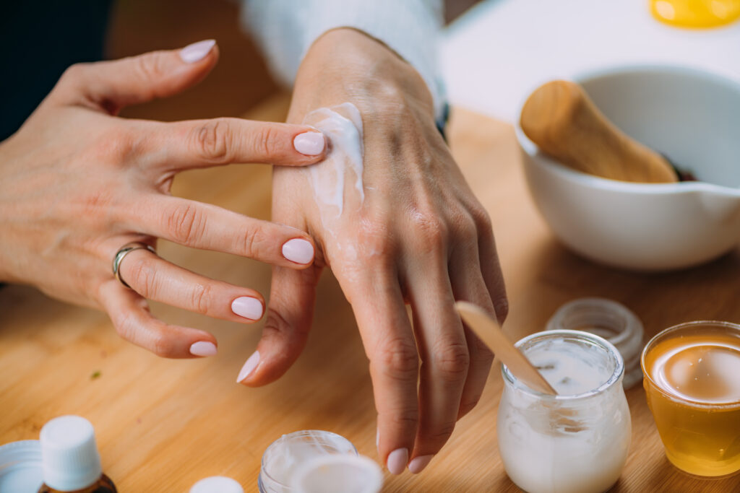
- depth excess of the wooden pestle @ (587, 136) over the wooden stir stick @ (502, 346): 12.7 centimetres
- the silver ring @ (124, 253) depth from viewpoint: 51.6 centimetres
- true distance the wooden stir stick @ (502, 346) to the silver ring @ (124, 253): 19.2 centimetres
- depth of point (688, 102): 59.0 centimetres
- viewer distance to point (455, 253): 49.1 centimetres
